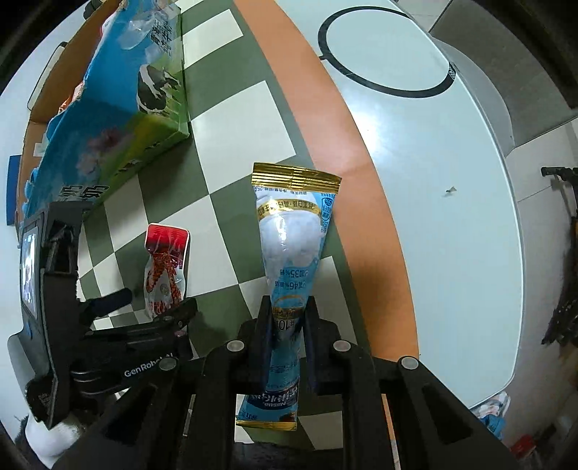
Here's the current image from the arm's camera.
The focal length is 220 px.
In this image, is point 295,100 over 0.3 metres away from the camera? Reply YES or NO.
NO
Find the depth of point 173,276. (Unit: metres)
0.196 metres
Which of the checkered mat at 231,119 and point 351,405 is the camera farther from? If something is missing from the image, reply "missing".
the checkered mat at 231,119
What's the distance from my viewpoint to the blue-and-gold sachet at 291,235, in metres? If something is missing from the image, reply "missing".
0.098 metres
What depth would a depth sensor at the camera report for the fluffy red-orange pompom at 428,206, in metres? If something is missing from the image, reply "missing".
missing
